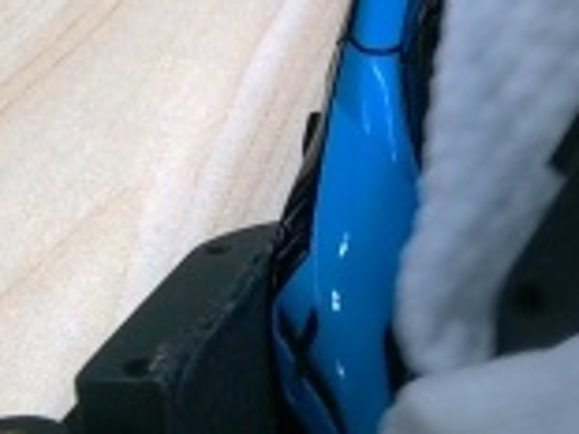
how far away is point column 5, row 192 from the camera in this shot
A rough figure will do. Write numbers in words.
Fourteen centimetres.
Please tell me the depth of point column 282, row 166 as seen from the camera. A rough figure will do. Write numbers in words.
Thirteen centimetres.
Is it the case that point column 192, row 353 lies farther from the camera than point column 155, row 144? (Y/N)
N.
